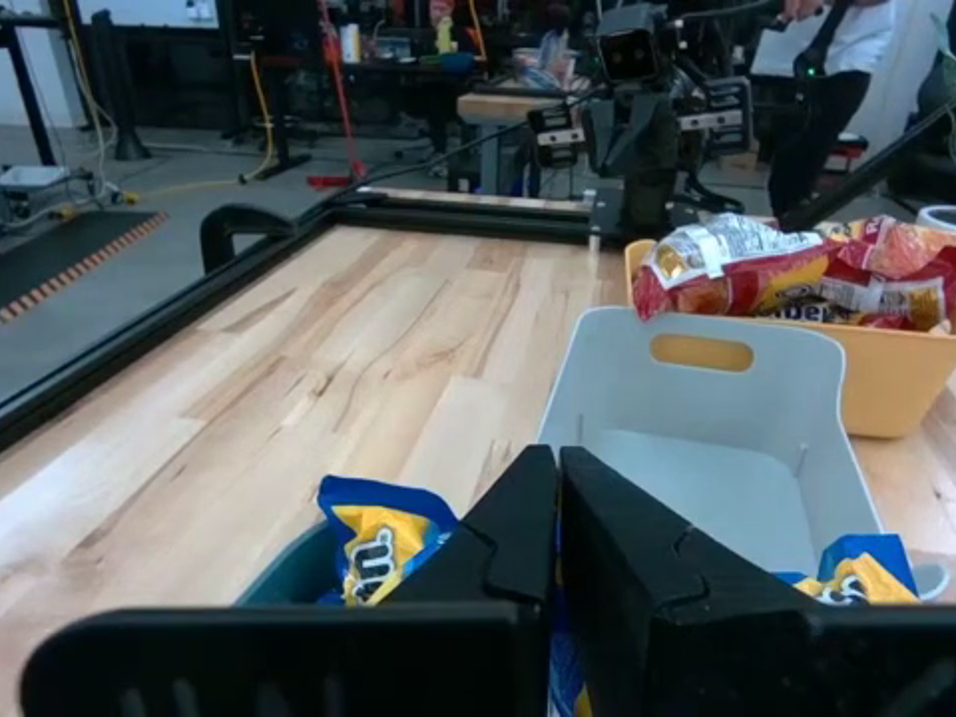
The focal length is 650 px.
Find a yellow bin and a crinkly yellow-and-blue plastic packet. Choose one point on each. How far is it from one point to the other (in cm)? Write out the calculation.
Yellow bin: pixel (903, 361), depth ≈ 37.5 cm
Crinkly yellow-and-blue plastic packet: pixel (395, 520), depth ≈ 19.9 cm
Offset across the image ≈ 27.4 cm
Depth offset = 37.5 − 19.9 = 17.6 cm
Total distance = √(offset across the image² + depth offset²) = √(27.4² + 17.6²) = 32.6 cm
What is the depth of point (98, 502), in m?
0.346
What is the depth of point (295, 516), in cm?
34.4
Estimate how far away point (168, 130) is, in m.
5.456
